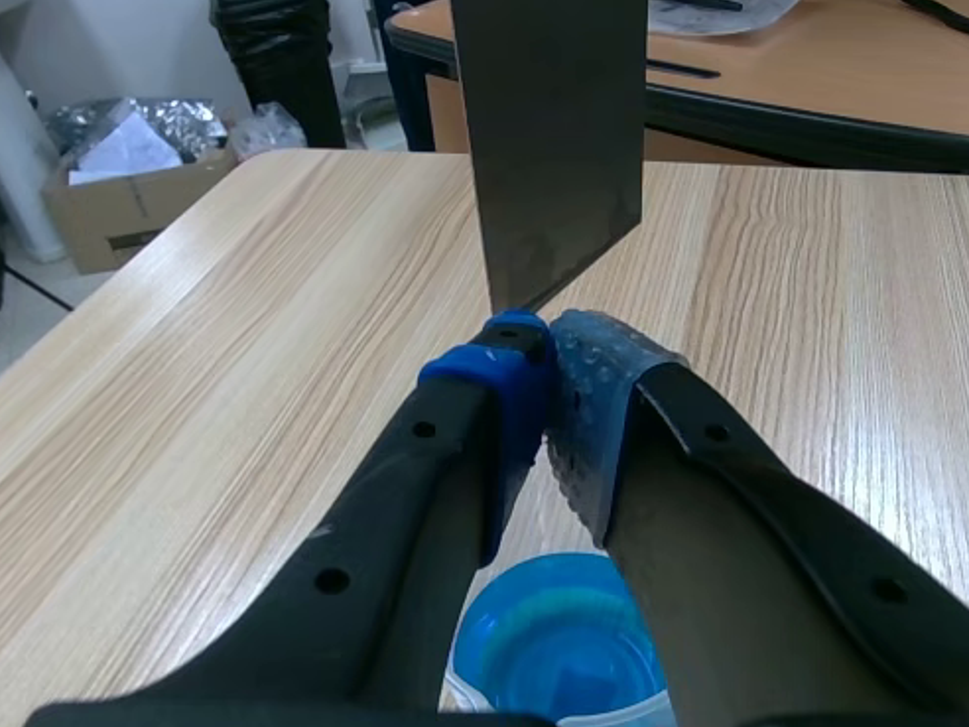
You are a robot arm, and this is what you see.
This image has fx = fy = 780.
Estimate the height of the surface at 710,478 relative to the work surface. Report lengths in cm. 21.4 cm
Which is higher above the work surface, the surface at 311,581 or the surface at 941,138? The surface at 311,581
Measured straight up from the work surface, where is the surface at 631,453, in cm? 20.2 cm
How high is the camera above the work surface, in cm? 28.1 cm
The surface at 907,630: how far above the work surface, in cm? 22.0 cm
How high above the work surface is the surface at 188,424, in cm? 0.0 cm
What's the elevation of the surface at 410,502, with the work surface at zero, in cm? 22.0 cm
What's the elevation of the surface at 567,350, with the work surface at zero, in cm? 20.5 cm
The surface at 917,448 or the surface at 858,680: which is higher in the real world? The surface at 858,680
